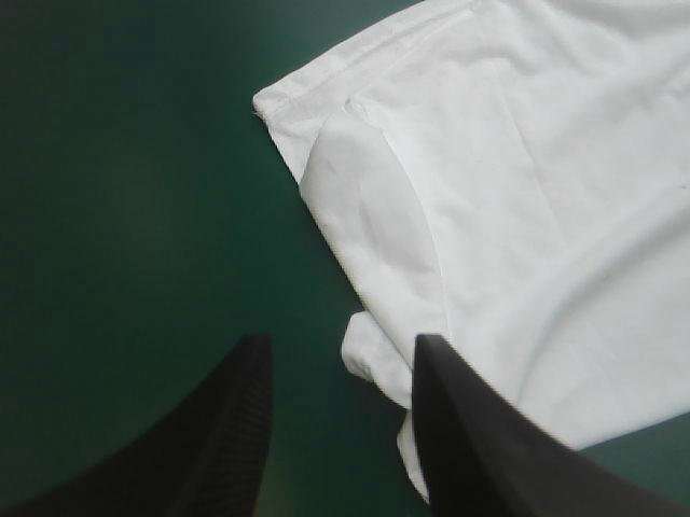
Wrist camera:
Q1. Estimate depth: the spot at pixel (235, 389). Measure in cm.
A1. Roughly 9 centimeters from the viewpoint.

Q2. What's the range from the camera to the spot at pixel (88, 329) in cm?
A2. I'd estimate 37 centimeters.

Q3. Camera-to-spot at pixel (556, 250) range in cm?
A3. Close to 34 centimeters.

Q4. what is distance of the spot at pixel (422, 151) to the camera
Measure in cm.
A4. Approximately 37 centimeters.

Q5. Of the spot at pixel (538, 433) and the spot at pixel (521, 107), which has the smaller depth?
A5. The spot at pixel (538, 433) is closer to the camera.

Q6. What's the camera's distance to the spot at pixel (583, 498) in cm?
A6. I'd estimate 6 centimeters.

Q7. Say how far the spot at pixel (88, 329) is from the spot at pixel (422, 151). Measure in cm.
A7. It's about 26 centimeters.

